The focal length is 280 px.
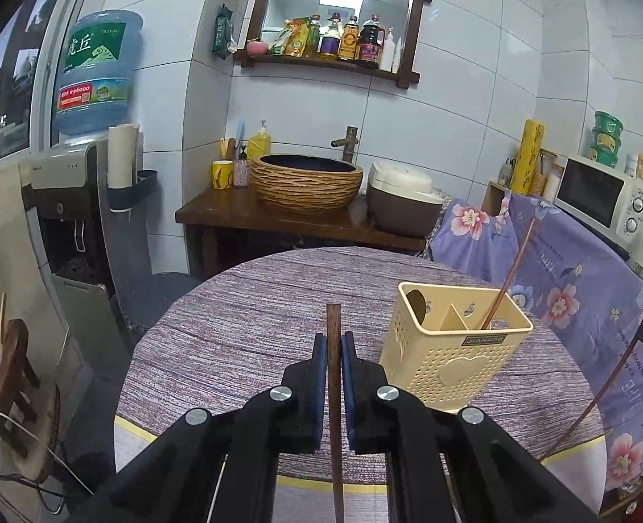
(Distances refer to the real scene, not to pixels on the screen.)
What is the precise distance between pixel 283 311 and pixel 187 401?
21.3 centimetres

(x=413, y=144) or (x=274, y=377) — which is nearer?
(x=274, y=377)

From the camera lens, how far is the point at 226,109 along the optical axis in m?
1.01

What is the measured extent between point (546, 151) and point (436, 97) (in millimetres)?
570

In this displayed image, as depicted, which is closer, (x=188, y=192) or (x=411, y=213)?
(x=411, y=213)

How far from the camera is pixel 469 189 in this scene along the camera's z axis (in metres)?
1.20

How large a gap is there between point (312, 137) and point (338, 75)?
0.30 m

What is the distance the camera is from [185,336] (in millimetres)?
347

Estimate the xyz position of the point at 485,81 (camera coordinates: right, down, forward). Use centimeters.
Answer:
(76.9, -87.4, 92.2)

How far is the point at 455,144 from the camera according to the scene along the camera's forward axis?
3.596 feet

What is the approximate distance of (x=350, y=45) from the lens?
828mm

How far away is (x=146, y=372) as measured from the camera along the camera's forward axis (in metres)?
0.28

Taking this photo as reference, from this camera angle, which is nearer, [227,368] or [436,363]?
[436,363]

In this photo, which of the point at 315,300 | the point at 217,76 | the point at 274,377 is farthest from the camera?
the point at 217,76

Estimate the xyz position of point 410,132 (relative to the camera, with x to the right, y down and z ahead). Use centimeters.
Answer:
(38.8, -58.1, 108.2)

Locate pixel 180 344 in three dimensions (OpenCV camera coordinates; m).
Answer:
(-0.197, 0.113, 0.333)

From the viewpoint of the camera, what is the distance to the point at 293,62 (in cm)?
89.3

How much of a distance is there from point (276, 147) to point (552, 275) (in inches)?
47.69

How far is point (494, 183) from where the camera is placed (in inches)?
44.59

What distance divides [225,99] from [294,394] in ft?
3.98

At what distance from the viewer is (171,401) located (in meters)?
0.26

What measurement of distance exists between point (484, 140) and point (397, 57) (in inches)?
22.92

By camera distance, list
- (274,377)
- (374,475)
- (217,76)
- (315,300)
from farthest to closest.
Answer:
(217,76) > (315,300) > (274,377) > (374,475)
